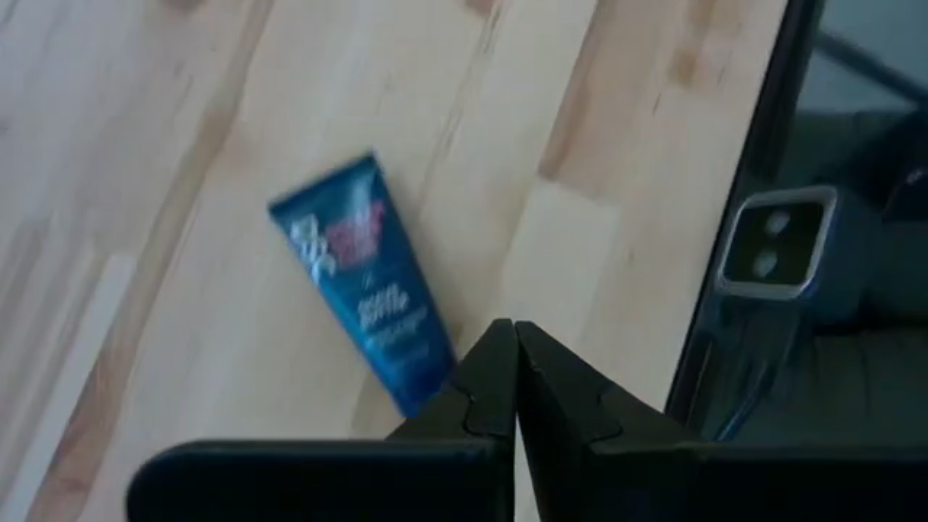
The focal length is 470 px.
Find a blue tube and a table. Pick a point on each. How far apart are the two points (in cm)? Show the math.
Blue tube: pixel (367, 283), depth ≈ 16.7 cm
Table: pixel (176, 173), depth ≈ 17.0 cm
Offset in the image plane ≈ 8.2 cm
Depth offset = 17.0 − 16.7 = 0.3 cm
Distance = √(offset in the image plane² + depth offset²) = √(8.2² + 0.3²) = 8.2 cm
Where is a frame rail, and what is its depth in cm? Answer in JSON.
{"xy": [754, 134], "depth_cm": 22.8}
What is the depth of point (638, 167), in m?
0.214
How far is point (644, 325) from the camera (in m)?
0.212
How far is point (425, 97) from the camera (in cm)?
19.2
